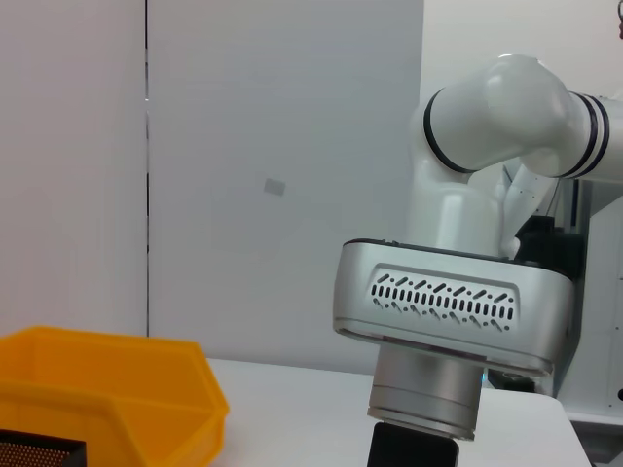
> In this photo, does the surface at (433, 81) lie less than 6000 mm from the point the shot was taken from?
a. No
b. Yes
b. Yes
> How much distance separates the camera from the surface at (27, 267)?
a. 667 mm
b. 1359 mm
c. 327 mm
a. 667 mm
> How long would a straight line from the surface at (66, 284) to the surface at (433, 81) be?
a. 2039 mm
b. 3923 mm
a. 2039 mm
> the surface at (371, 14) vs the surface at (18, 352), which is further away
a. the surface at (371, 14)
b. the surface at (18, 352)
a. the surface at (371, 14)
> Estimate the distance between the camera and the surface at (572, 194).
a. 1037 mm
b. 1966 mm
b. 1966 mm
> What's the camera's distance to the surface at (366, 104)?
a. 835 mm
b. 1406 mm
a. 835 mm
> the depth at the surface at (66, 284)?
a. 737 mm
b. 1068 mm
a. 737 mm
